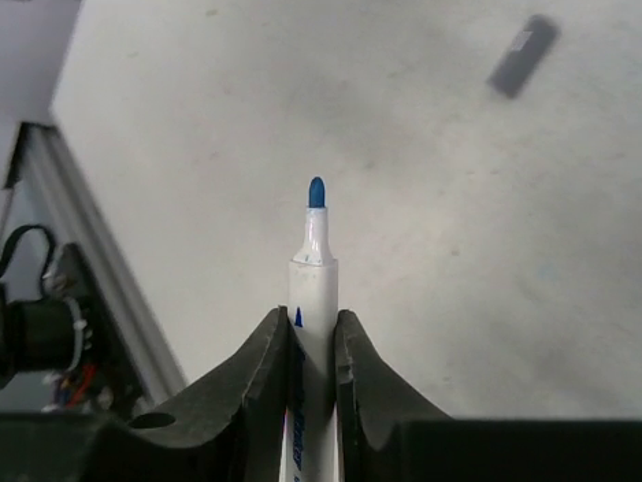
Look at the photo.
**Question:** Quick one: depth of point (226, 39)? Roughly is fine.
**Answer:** 37 cm

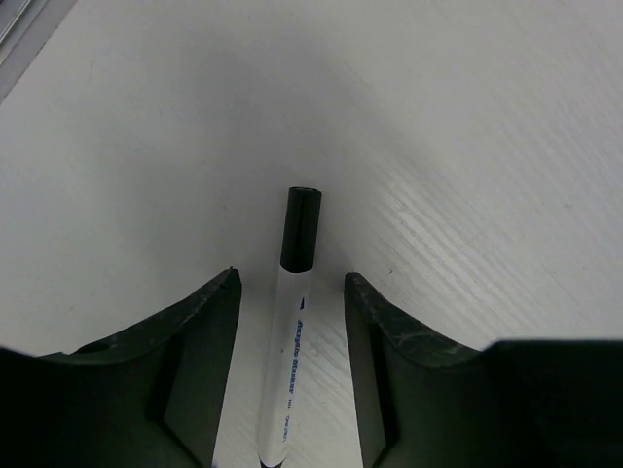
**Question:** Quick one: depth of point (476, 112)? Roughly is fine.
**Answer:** 13 cm

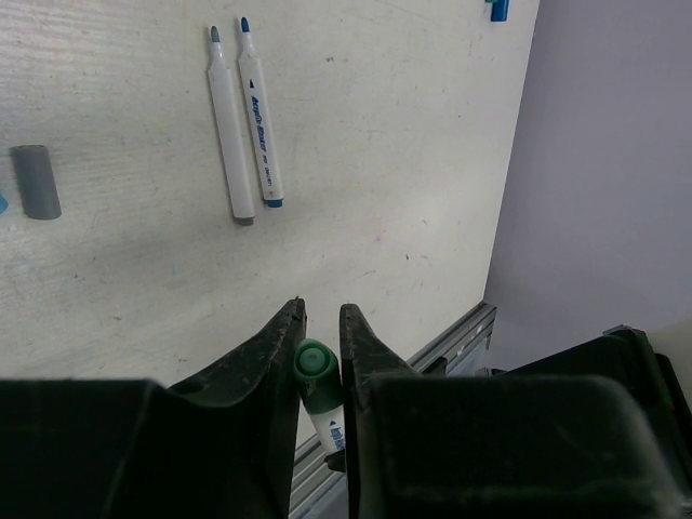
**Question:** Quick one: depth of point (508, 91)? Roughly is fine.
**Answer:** 56 cm

